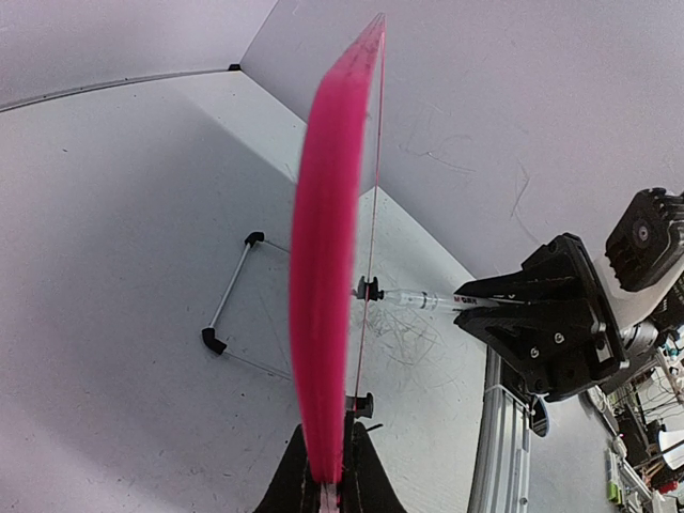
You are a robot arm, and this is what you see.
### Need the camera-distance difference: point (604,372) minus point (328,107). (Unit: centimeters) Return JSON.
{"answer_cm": 12.7}

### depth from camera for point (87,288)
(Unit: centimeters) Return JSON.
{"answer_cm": 25.0}

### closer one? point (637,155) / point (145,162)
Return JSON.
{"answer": "point (145,162)"}

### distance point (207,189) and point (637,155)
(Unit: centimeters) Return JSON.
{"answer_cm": 73.6}

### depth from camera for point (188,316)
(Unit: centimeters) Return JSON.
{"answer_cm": 29.7}

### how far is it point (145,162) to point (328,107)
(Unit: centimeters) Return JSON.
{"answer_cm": 40.6}

